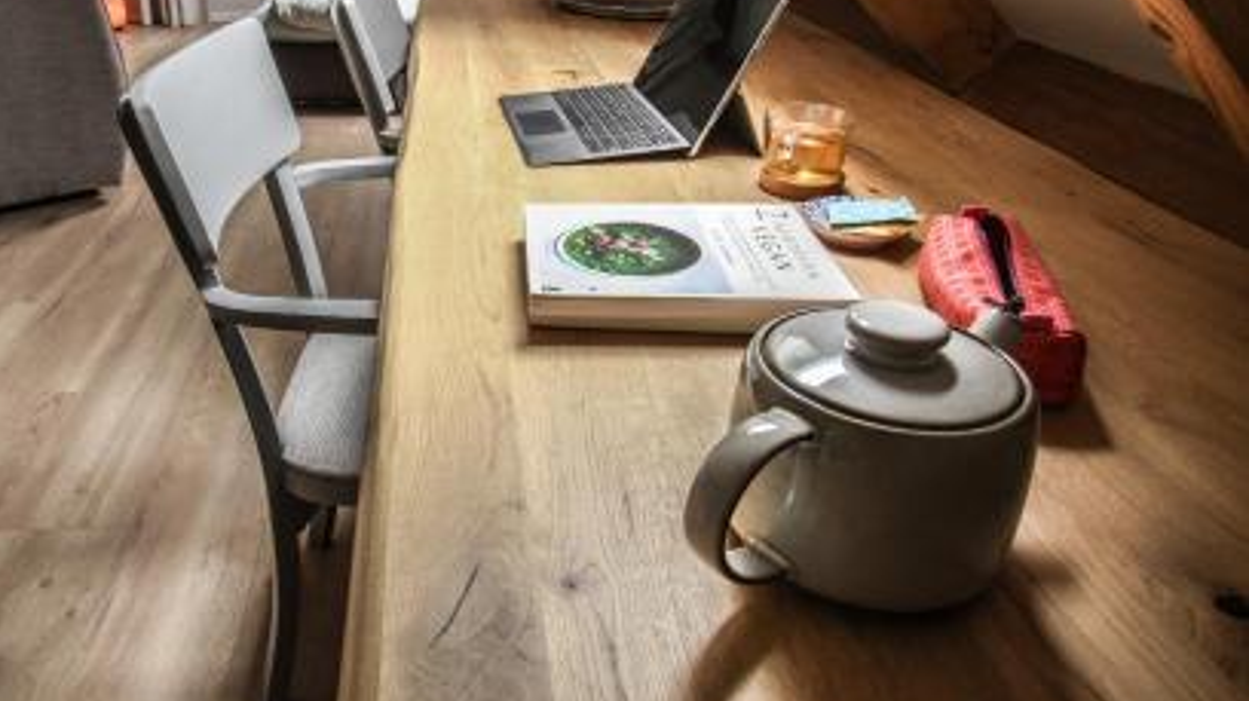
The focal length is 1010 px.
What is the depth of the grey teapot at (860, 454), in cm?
49.5
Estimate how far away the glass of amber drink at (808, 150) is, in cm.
115.1
